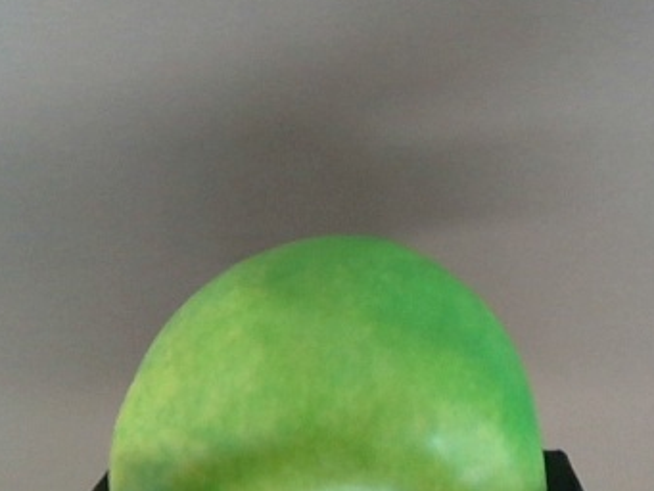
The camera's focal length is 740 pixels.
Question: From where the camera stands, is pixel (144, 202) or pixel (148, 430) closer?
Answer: Pixel (148, 430).

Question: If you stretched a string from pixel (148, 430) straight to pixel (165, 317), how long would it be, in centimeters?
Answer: Around 26.0 cm.

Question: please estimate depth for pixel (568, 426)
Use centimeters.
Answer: Around 36.7 cm.

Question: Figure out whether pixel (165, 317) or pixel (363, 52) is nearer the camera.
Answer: Pixel (363, 52).

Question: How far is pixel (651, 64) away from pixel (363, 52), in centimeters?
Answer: Around 11.3 cm.

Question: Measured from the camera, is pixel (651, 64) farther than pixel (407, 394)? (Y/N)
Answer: Y.

